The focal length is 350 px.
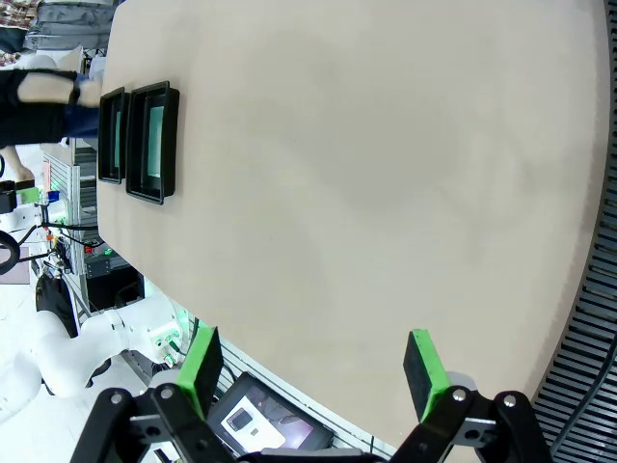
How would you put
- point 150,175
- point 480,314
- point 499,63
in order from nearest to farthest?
1. point 499,63
2. point 480,314
3. point 150,175

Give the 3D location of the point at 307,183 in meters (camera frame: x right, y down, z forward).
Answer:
(-0.001, -0.059, 0.354)

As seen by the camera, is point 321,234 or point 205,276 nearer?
point 321,234

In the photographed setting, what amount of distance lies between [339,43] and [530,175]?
8.43 inches

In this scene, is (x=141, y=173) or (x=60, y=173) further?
(x=60, y=173)

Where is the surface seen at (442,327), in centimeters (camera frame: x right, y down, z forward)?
(12.1, 7.8, 28.7)

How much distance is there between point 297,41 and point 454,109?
18.7 centimetres

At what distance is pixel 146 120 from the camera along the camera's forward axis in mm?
539

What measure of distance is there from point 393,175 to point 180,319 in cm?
71.4

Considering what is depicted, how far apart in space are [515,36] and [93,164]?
1.890 metres

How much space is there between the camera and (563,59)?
0.601 ft

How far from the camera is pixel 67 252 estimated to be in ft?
5.257

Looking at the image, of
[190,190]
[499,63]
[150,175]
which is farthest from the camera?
[150,175]

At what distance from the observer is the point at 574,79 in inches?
7.18

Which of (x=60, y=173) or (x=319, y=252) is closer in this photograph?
(x=319, y=252)

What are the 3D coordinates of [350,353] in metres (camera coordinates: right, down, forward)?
(0.045, 0.121, 0.355)

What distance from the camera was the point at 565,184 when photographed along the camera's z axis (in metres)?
0.205

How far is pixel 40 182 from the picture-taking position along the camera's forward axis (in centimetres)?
193.4

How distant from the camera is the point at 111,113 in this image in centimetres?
63.4

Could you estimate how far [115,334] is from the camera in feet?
2.360

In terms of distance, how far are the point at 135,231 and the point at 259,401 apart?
1.405 feet

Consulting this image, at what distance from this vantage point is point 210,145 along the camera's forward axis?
443 mm

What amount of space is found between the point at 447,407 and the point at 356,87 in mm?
288
